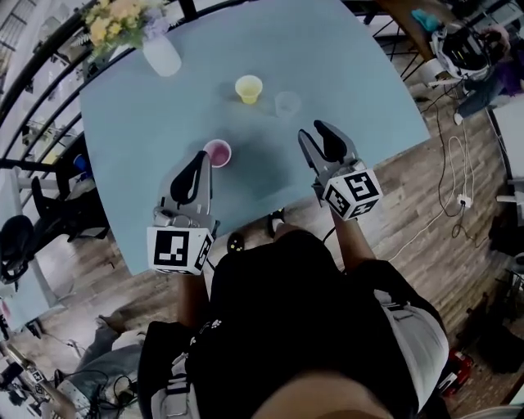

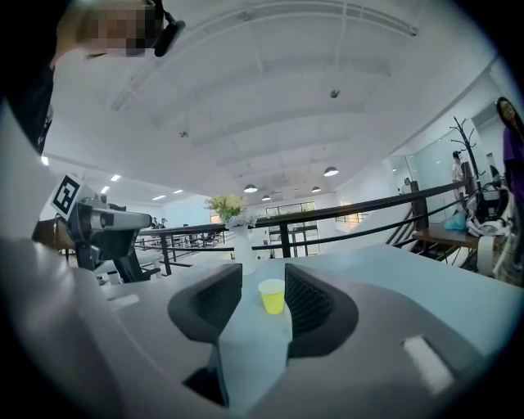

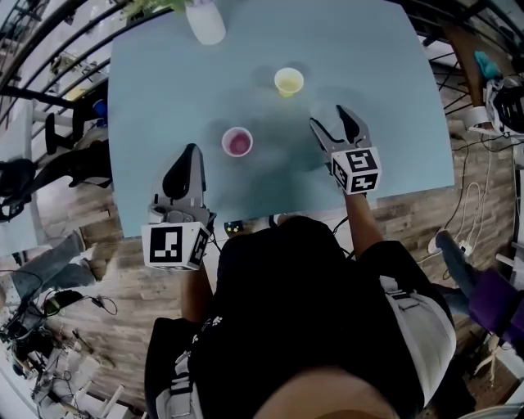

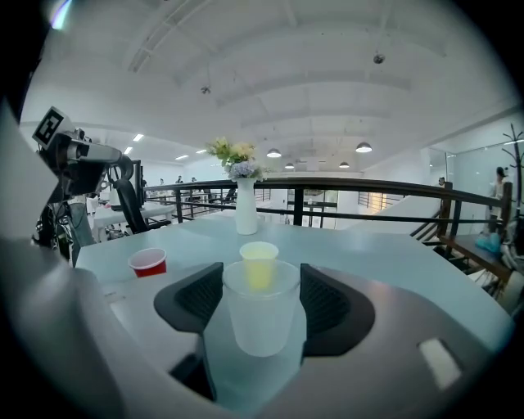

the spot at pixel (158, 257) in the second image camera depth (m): 1.01
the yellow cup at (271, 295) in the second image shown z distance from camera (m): 0.27
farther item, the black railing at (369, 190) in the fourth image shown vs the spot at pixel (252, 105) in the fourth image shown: spot at pixel (252, 105) in the fourth image shown
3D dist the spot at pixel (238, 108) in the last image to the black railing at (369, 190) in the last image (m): 4.34
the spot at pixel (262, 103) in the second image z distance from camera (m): 2.51
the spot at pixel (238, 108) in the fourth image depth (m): 3.39
